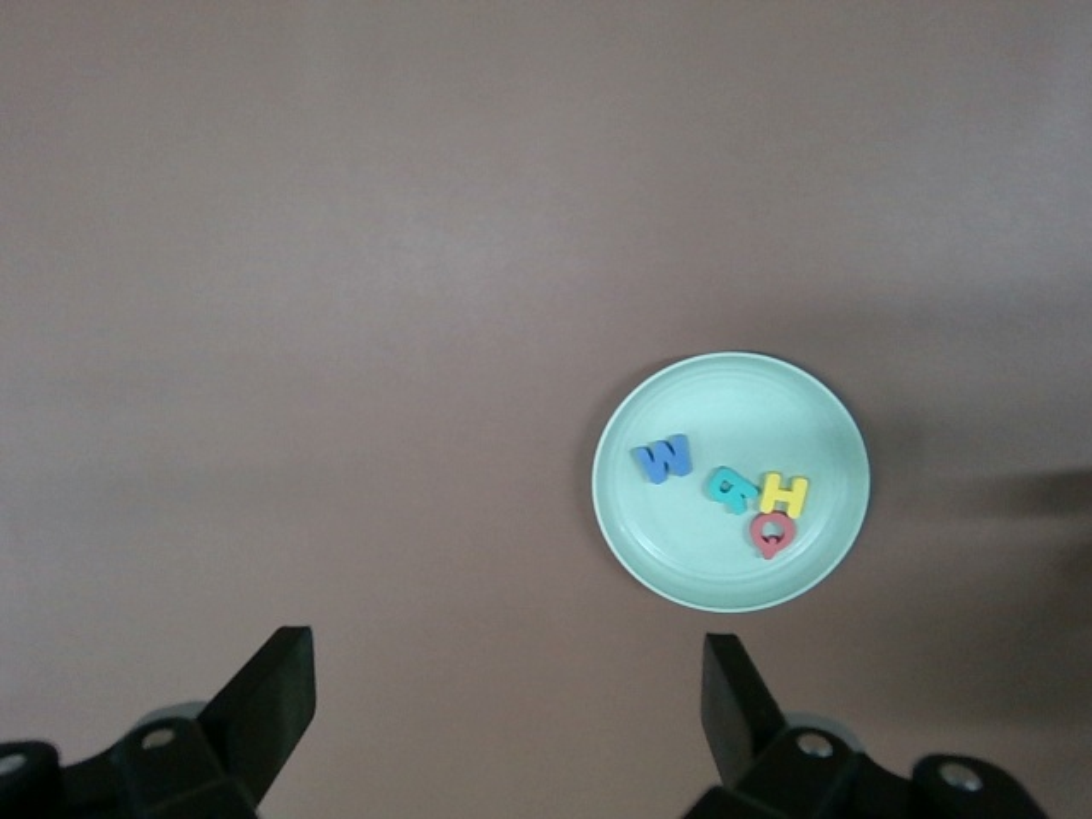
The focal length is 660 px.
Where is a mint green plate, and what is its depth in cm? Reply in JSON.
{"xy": [753, 413], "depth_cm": 49.6}
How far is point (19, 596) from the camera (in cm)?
62.5
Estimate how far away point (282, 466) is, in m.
0.564
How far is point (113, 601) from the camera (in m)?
0.613
